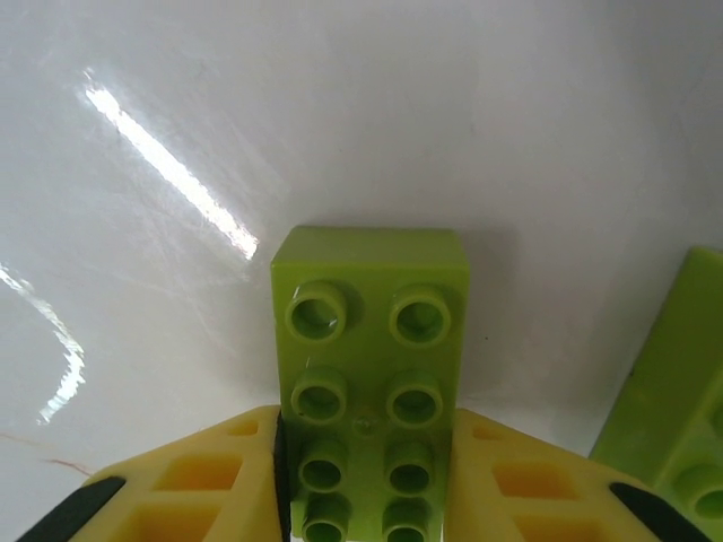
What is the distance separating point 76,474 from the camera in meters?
0.118

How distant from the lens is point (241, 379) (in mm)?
103

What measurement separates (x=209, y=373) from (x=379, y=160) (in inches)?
2.44

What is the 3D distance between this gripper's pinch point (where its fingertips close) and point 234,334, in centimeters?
3.5

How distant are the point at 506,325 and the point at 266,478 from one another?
56 mm

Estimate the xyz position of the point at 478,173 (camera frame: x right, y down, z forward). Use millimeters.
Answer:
(22, -18, 81)

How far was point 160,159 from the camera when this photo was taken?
8.4 cm

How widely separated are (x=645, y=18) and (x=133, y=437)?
139mm

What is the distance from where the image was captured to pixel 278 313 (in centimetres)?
7.5

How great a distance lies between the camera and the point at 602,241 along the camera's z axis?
0.278ft

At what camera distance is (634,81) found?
74mm

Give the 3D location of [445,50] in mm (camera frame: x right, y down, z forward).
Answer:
(14, -37, 74)

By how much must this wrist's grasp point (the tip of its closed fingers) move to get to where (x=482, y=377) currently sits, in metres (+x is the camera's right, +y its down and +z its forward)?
(0.026, -0.010, 0.005)

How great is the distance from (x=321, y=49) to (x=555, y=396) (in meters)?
0.087

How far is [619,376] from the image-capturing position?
9.6cm

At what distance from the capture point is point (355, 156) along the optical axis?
0.081 m

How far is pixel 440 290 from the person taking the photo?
0.071 m

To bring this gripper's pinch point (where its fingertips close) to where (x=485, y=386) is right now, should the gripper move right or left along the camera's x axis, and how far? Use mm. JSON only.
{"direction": "right", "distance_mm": 27}

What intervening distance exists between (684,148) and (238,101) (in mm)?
79

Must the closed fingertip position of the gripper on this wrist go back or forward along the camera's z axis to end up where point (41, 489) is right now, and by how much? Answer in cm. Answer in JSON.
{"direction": "forward", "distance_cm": 2.8}

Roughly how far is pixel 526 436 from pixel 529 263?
32 mm

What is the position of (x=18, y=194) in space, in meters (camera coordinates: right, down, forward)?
(-0.068, -0.015, 0.088)
